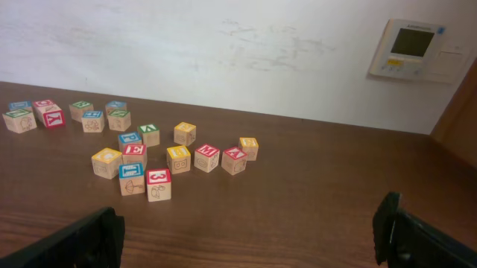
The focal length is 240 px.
Which direction of camera yaw, right or left, would take the cube at pixel <158, 176> farther from the middle of the image?
Answer: Right
Assuming x increases rightward, does the cube at pixel <158, 176> have a smaller x-coordinate than the image's centre pixel?
Answer: Yes
